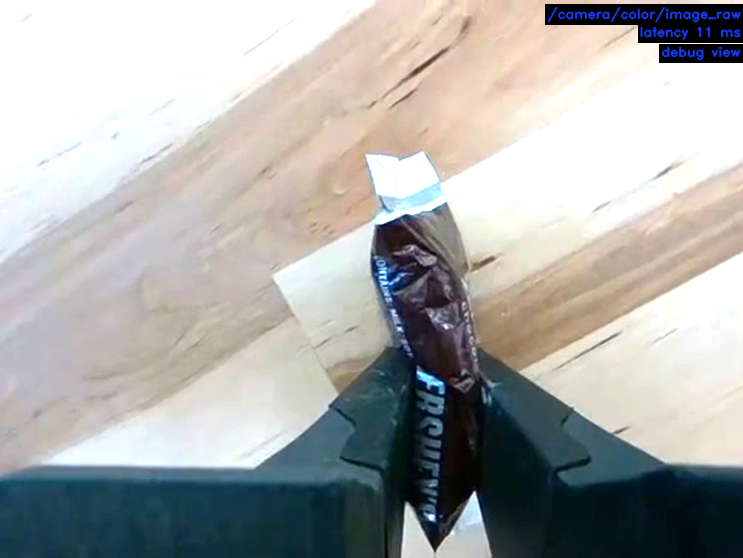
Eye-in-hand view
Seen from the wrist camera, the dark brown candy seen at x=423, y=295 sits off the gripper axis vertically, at 0.025m up.
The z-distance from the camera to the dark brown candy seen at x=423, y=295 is 0.084m.
